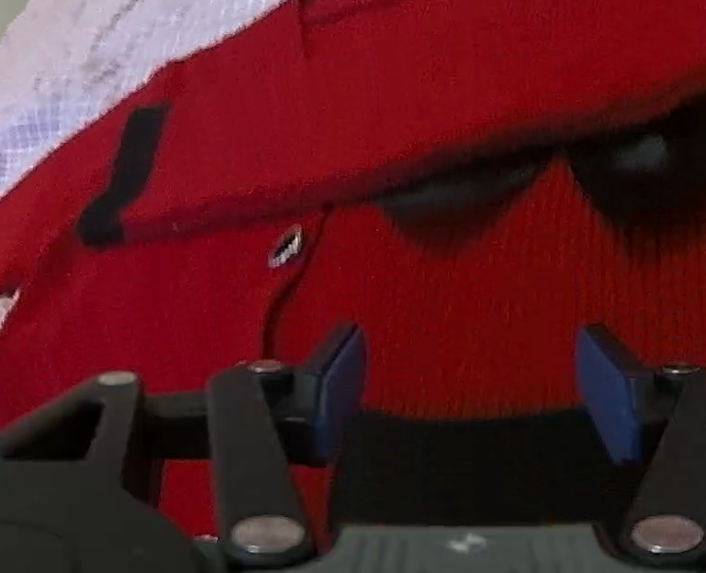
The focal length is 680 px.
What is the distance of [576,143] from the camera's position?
0.795ft

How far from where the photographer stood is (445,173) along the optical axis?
276 millimetres

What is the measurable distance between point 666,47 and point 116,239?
1.033ft

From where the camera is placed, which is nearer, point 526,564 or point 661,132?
point 526,564

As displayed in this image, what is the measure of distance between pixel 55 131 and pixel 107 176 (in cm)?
16.1

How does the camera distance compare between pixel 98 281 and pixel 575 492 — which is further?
pixel 98 281

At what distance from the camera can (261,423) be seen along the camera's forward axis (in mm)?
85

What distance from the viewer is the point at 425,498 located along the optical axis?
20.5 cm

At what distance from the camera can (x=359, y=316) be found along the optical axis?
0.846 feet

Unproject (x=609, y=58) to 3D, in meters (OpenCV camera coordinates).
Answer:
(0.099, -0.088, 0.239)

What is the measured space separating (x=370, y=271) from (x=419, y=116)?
7.7cm

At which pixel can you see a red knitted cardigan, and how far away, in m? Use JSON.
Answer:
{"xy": [459, 83], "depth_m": 0.292}

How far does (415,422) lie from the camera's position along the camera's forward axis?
0.724ft

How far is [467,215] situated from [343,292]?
0.058 m

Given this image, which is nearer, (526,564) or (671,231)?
(526,564)

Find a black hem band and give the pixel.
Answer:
(459,460)

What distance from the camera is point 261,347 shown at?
27.0cm

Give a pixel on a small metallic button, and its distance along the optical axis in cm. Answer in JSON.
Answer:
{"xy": [285, 247], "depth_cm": 30.3}

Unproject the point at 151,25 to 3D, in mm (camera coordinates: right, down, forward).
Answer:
(-193, -232, 574)

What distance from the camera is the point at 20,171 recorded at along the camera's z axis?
545mm
